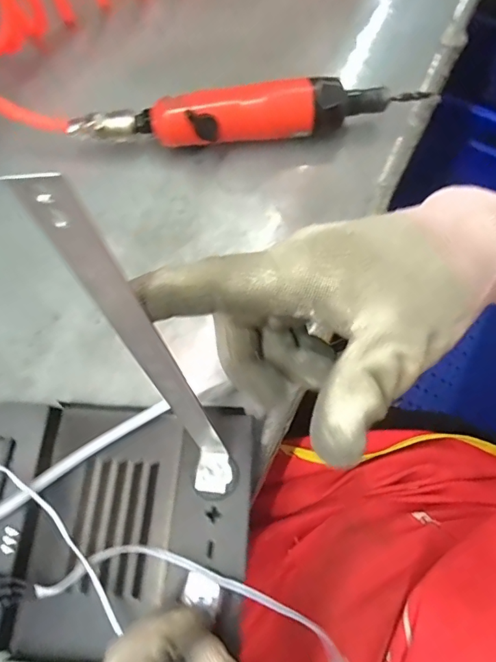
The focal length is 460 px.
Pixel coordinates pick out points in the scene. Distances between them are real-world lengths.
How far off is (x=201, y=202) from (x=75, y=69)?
0.187m

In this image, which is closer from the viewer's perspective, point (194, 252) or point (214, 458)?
point (214, 458)

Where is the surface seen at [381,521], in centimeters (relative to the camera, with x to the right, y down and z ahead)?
(10.8, 15.5, 37.6)

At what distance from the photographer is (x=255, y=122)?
1.162ft

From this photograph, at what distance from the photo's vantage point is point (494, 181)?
1000 millimetres

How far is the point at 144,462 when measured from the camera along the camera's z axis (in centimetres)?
31.9

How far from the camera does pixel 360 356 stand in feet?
0.534

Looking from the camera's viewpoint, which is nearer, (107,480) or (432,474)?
(107,480)

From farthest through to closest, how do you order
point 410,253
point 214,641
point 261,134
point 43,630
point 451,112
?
point 451,112 > point 261,134 > point 43,630 > point 214,641 > point 410,253

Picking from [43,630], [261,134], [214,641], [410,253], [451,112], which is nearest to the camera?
[410,253]

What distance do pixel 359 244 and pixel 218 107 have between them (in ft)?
0.748

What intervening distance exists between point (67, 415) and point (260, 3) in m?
0.395

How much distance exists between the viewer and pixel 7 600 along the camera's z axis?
28.3 centimetres

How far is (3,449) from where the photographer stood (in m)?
0.310

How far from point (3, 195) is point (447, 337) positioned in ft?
1.179

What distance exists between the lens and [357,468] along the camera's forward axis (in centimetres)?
41.7

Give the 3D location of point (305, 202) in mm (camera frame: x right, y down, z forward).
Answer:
(46, -103, 372)

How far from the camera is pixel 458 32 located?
406 mm

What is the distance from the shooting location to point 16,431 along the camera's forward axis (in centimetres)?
32.2

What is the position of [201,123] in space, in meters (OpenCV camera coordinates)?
(-0.035, -0.155, 0.347)

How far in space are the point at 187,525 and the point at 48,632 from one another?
104mm

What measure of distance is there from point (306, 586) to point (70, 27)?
1.700 ft

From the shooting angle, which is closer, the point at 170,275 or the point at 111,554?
the point at 170,275
